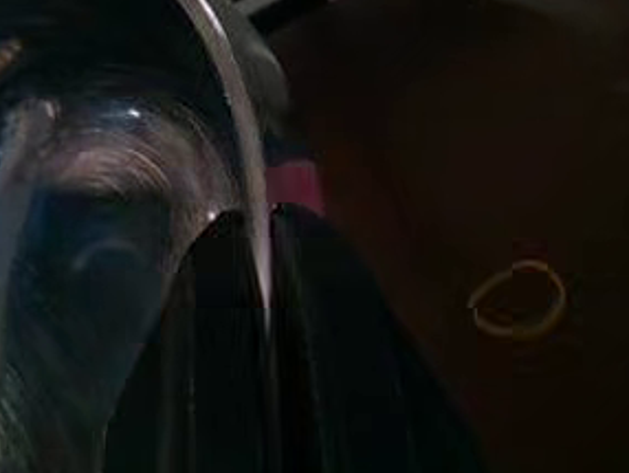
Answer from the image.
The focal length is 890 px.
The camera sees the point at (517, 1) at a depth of 62.3 centimeters.
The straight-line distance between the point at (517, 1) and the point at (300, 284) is 57.6 centimeters.
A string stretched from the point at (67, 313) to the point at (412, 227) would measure 30.2 centimeters.
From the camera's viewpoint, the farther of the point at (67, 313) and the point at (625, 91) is the point at (625, 91).
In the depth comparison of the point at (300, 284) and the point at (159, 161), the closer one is the point at (300, 284).
